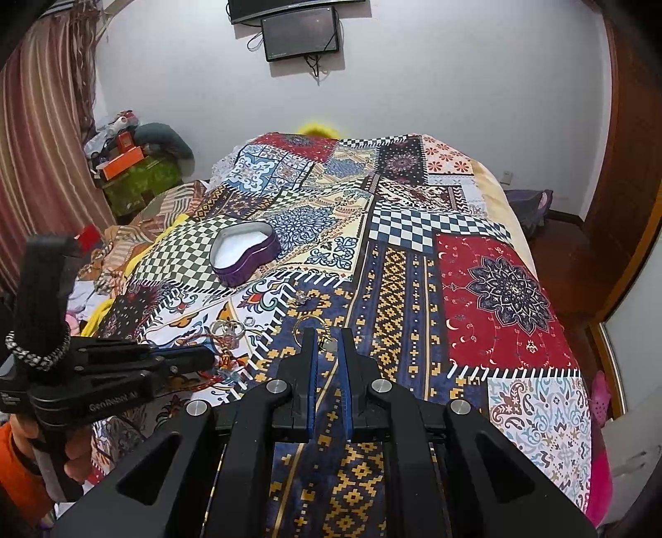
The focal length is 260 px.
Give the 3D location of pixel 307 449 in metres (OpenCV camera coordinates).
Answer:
(-0.009, 0.097, 0.117)

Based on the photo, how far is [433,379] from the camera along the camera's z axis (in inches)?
6.53

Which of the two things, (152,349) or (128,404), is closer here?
(128,404)

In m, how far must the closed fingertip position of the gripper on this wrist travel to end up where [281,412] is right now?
0.060

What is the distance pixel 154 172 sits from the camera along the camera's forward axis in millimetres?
1328

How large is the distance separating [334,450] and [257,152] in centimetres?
71.4

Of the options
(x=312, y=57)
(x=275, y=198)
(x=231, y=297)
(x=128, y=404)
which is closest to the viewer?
(x=128, y=404)

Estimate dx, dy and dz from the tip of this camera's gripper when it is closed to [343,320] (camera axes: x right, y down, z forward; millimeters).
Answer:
(16, 3, 84)

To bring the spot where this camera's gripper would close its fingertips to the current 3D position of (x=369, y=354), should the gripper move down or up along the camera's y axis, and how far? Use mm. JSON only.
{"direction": "down", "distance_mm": 25}

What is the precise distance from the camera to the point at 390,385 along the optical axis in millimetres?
77

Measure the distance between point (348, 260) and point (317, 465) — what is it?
0.687 feet

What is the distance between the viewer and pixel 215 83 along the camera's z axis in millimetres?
1151

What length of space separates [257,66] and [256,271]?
142.2cm

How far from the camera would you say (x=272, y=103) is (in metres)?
1.241

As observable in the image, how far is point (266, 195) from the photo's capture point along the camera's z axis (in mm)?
577

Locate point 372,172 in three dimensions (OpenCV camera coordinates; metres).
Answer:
(0.138, -0.278, 0.660)

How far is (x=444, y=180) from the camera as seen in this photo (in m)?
0.568

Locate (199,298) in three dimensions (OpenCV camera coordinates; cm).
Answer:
(-16.9, 3.4, 32.0)

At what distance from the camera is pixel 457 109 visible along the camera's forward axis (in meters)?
1.072

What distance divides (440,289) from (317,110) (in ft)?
4.543

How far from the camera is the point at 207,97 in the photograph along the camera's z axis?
1213 mm

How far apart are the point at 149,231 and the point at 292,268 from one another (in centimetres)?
96.5

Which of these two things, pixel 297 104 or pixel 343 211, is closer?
pixel 343 211

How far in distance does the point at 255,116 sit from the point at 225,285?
1402 mm

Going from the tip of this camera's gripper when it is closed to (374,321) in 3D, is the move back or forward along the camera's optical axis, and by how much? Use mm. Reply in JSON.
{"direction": "forward", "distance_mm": 83}

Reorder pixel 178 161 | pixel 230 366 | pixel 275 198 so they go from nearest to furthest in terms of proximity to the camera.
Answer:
pixel 230 366 < pixel 275 198 < pixel 178 161
